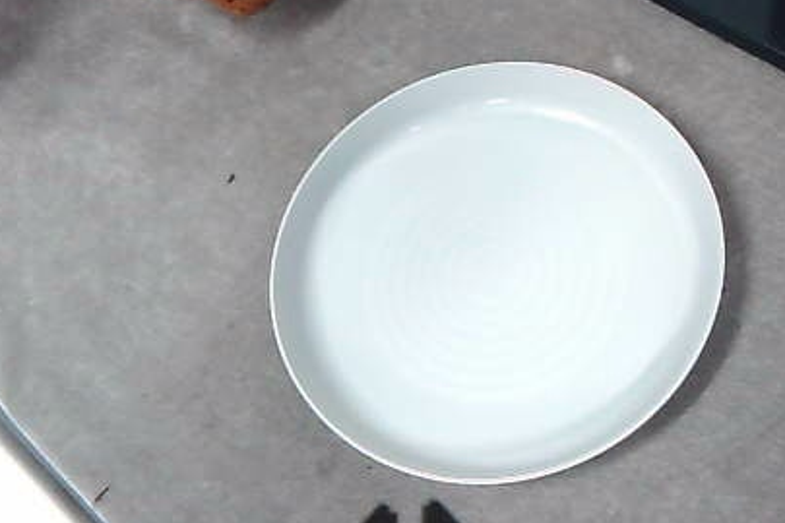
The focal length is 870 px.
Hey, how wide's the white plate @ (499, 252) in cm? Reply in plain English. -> Edge to edge, the white plate @ (499, 252) spans 18.4 cm.
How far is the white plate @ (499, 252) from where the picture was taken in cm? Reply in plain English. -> The range from the camera to the white plate @ (499, 252) is 37.1 cm.
